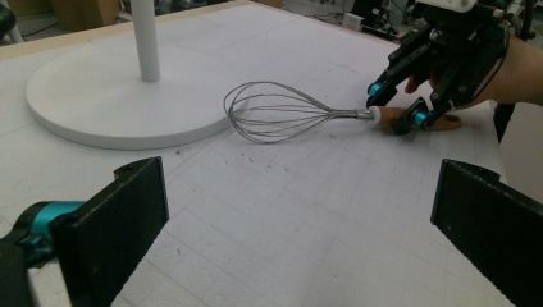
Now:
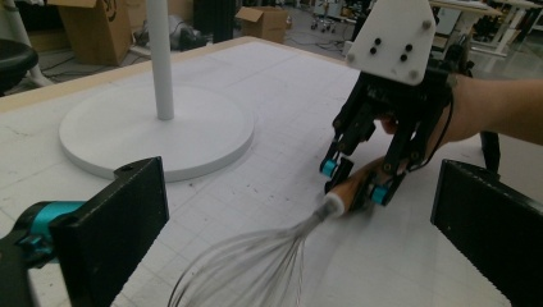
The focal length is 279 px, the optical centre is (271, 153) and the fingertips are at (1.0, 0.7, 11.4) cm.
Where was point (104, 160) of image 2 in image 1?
[79, 124]
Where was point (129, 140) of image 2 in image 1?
[109, 102]
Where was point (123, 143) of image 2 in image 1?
[101, 106]
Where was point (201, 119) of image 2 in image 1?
[191, 82]
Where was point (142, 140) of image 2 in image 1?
[124, 102]
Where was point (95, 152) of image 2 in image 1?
[69, 115]
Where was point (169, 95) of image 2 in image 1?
[154, 55]
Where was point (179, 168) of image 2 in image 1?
[165, 133]
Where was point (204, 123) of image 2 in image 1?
[193, 86]
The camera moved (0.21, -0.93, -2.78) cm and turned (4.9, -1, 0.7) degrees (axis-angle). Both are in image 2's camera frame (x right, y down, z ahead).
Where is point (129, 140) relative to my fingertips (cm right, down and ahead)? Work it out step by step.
In image 1: (109, 102)
Lens distortion: small, but the shift is too small to rely on once the turn is undone
Depth: about 28.3 cm
Right of the camera = (x - centre x) * depth / focal length = (129 - 271) * 28.3 / 279 = -14.4 cm
Down from the camera = (y - centre y) * depth / focal length = (140 - 153) * 28.3 / 279 = -1.3 cm
From the fingertips = (right, down, depth) - fingertips = (-14.4, -1.3, 28.3) - (1.0, 0.7, 11.4) = (-15.4, -2.0, 16.9) cm
Between the fingers? no
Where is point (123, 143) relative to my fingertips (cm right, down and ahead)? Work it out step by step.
In image 1: (101, 106)
Lens distortion: small
With the camera's turn undone = (101, 106) rotated by (-4.9, 1, -0.7) degrees = (109, 133)
Parallax in x = 109 - 123 = -14 px
Pixels from centre = 109 - 271 = -162 px
Depth = (focal length * move right - pixels from centre * move ahead) / parallax = (279 * 0.21 - (-162) * (-2.78)) / (-14) = (58.59 - 450.36) / (-14) = -391.77 / (-14) = 28.0 cm
Right of the camera = (x - centre x) * depth / focal length = (123 - 271) * 28.0 / 279 = -14.9 cm
Down from the camera = (y - centre y) * depth / focal length = (143 - 153) * 28.0 / 279 = -1.0 cm
From the fingertips = (right, down, depth) - fingertips = (-14.9, -1.0, 28.0) - (1.0, 0.7, 11.4) = (-15.9, -1.7, 16.6) cm
Between the fingers? no
